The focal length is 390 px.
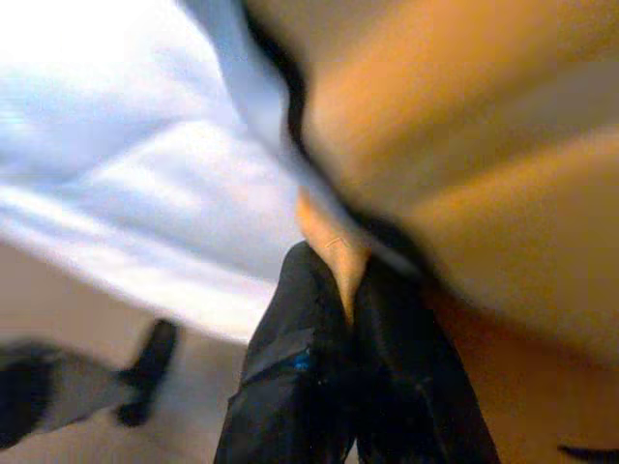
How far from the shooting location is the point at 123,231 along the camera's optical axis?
17.4cm

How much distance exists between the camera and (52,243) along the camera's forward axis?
0.653 feet

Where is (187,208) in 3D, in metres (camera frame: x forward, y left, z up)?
(0.151, 0.047, 0.008)

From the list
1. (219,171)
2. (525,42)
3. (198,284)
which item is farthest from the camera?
(198,284)

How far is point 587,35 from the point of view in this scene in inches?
3.46

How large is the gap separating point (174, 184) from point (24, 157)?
82mm

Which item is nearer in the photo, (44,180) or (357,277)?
(357,277)

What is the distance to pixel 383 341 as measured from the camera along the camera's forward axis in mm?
60

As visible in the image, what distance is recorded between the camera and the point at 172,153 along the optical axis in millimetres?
146

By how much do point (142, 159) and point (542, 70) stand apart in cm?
13.4

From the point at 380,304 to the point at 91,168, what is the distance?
0.485ft

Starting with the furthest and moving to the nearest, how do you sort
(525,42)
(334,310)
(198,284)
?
(198,284) → (525,42) → (334,310)

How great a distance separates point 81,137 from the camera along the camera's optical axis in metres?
0.158

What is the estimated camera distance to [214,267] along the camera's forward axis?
16.2 cm

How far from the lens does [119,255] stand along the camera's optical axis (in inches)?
7.26

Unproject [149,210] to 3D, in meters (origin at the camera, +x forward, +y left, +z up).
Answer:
(0.161, 0.066, 0.008)

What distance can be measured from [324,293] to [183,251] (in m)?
0.113

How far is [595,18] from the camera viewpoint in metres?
0.087

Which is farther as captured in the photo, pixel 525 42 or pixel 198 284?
pixel 198 284

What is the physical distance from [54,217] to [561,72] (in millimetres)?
210

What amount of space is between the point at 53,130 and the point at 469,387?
0.178 metres

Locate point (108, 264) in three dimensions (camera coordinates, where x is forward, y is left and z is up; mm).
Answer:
(191, 98, -18)

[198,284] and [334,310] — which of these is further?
[198,284]
